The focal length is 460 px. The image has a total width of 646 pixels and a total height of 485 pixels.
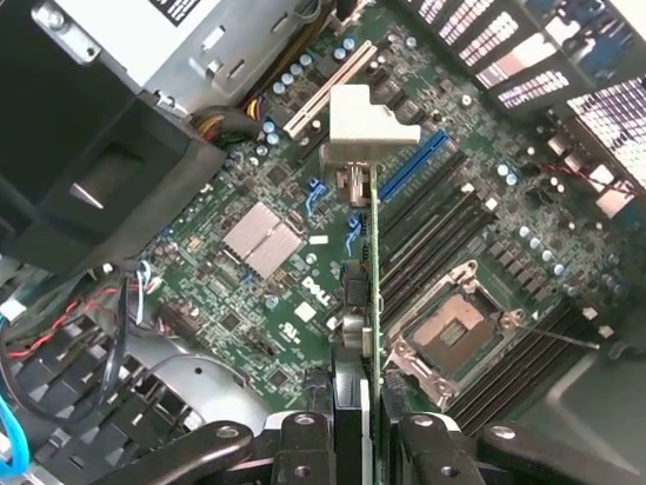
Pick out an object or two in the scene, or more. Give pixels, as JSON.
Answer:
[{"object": "gpu", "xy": [373, 313]}]

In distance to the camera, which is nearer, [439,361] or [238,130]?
[238,130]

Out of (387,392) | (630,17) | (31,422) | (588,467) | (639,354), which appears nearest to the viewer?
(588,467)

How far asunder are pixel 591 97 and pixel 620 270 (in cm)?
15.3

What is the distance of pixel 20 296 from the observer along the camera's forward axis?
27.5 centimetres

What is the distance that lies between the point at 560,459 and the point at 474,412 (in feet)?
1.001

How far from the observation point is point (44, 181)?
203 millimetres

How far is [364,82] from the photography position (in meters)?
0.338

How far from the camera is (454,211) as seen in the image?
0.335 metres

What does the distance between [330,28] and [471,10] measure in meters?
0.106

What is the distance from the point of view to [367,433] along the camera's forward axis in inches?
4.91

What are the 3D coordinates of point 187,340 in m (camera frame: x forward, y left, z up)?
(0.361, 0.105, -0.077)

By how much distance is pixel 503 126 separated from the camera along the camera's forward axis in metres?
0.346

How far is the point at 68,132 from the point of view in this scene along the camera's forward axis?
200 millimetres

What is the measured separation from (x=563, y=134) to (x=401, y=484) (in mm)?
309

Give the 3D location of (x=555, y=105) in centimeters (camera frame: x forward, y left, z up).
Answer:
(31.4, -16.0, 9.4)

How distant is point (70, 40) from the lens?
197mm

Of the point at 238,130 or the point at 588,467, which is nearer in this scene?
the point at 588,467
